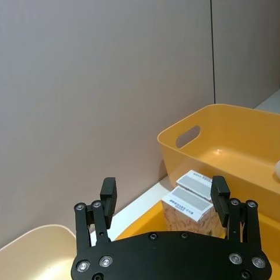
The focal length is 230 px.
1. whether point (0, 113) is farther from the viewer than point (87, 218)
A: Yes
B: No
A
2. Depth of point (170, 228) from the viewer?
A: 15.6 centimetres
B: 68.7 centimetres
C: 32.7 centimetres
C
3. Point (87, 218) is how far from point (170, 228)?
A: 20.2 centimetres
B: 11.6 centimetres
A
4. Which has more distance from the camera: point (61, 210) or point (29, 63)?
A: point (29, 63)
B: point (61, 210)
B
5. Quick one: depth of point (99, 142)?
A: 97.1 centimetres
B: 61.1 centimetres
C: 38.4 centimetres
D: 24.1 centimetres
C
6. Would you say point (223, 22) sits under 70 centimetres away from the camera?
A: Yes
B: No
A
